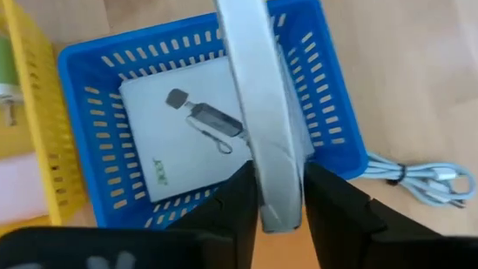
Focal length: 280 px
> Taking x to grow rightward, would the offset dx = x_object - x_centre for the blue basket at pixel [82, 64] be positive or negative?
negative
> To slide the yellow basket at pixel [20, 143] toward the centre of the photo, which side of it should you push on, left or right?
left
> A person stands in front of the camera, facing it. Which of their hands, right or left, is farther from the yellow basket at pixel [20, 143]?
left
